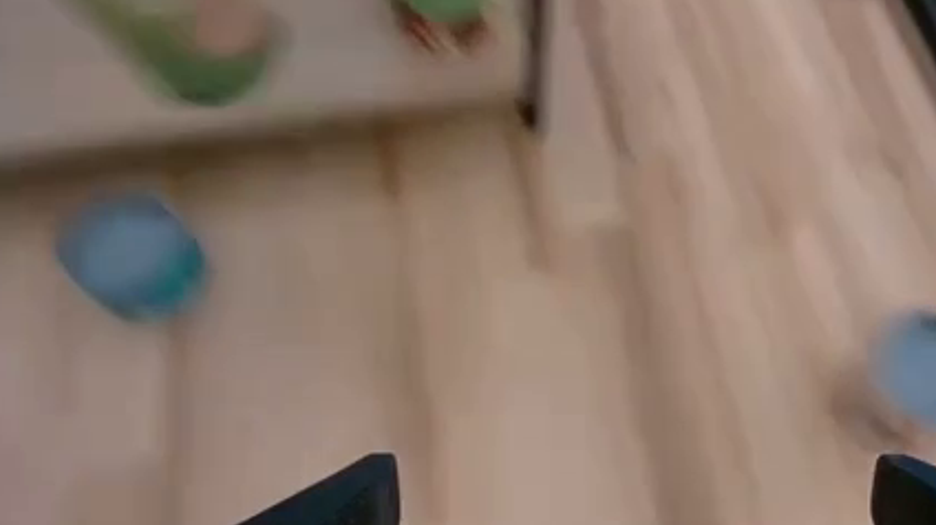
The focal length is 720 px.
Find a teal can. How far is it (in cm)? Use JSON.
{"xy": [131, 252], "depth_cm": 38.5}
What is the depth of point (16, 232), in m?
0.417
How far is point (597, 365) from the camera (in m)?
0.406
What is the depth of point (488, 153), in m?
0.460
